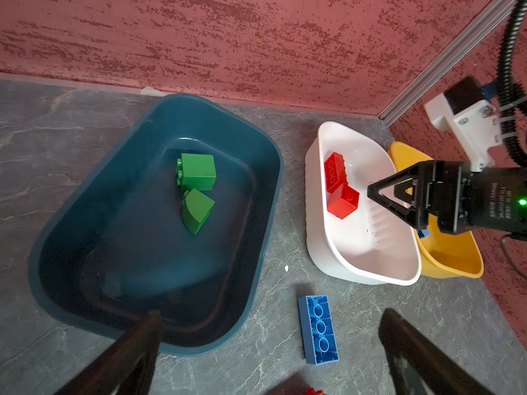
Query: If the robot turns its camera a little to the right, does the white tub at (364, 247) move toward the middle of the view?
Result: Yes
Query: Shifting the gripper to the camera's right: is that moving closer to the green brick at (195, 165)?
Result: No
